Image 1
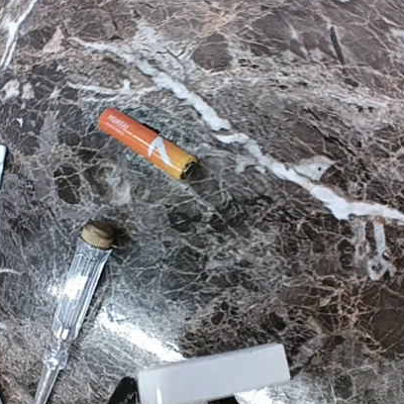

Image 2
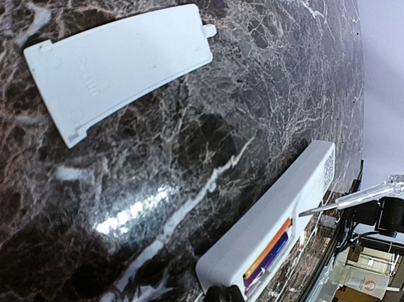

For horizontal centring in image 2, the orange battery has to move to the left.
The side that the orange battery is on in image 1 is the left.
